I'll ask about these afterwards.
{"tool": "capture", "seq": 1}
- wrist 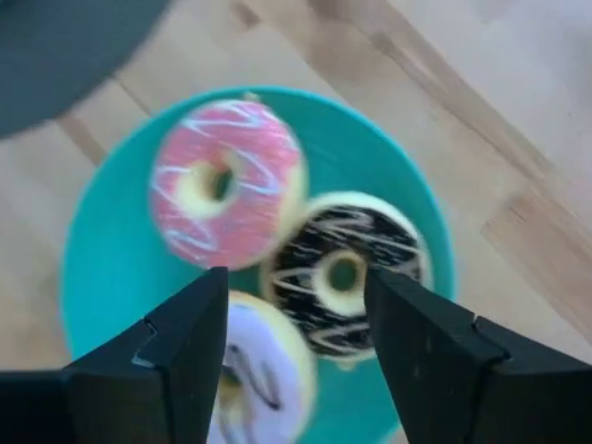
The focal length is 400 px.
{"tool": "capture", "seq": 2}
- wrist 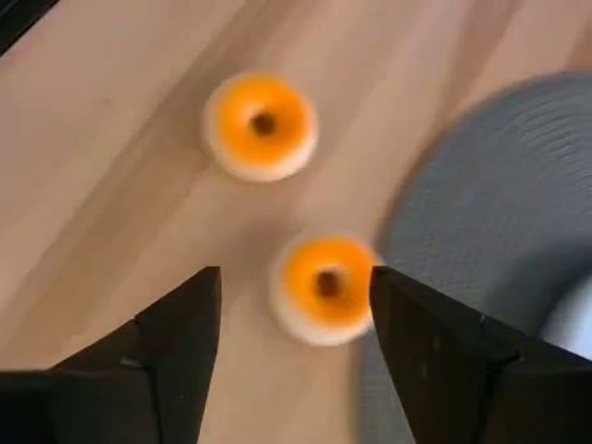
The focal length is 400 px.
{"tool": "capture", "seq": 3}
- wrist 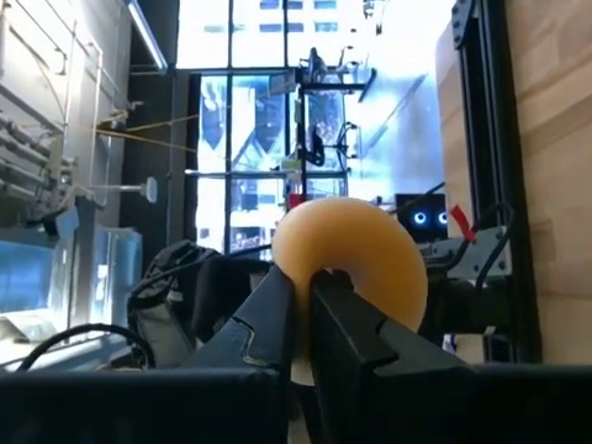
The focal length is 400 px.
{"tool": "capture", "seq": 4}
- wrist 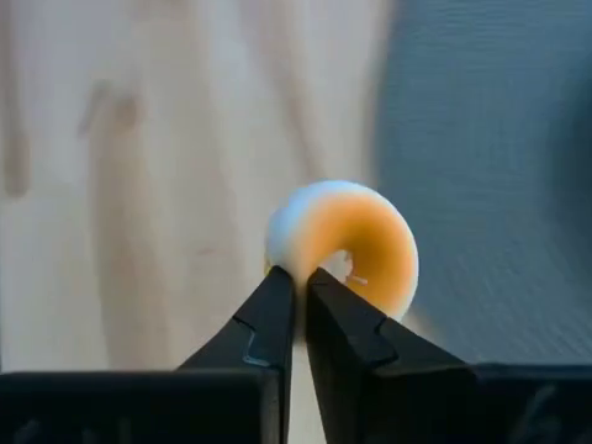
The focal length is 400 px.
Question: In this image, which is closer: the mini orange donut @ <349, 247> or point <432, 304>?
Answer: mini orange donut @ <349, 247>

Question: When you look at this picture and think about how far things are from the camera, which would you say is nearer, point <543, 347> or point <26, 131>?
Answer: point <543, 347>

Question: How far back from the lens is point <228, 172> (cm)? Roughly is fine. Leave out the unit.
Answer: 19

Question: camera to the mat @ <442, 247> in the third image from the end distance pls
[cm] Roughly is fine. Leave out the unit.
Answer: 20

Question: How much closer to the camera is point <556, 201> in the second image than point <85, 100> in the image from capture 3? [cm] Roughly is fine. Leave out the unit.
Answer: 326

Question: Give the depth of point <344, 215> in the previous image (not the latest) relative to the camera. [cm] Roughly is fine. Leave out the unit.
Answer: 10

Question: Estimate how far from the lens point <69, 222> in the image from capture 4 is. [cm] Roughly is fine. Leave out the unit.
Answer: 20

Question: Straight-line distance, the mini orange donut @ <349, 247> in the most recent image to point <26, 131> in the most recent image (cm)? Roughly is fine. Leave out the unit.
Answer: 20

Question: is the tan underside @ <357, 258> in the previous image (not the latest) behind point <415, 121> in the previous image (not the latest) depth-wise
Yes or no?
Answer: No.

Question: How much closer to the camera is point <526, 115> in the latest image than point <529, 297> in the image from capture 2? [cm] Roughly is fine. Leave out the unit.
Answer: 3

